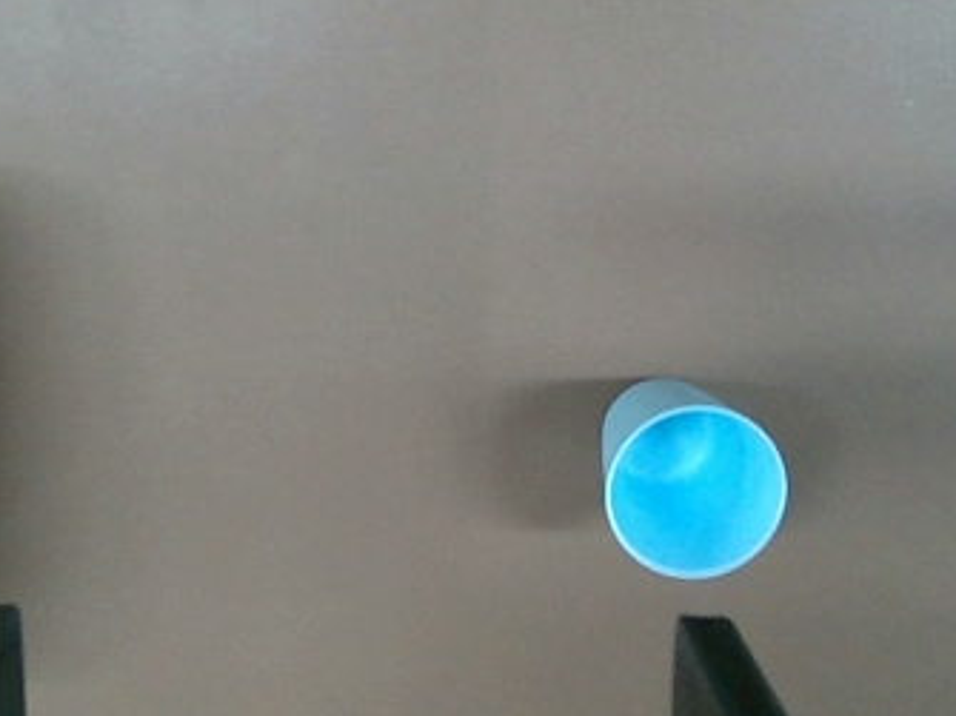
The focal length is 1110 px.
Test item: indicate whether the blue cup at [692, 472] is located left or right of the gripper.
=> Right
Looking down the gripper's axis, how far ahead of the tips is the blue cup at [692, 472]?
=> About 0.379 metres
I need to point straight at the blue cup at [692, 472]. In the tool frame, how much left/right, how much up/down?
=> 0.145 metres right and 0.078 metres down
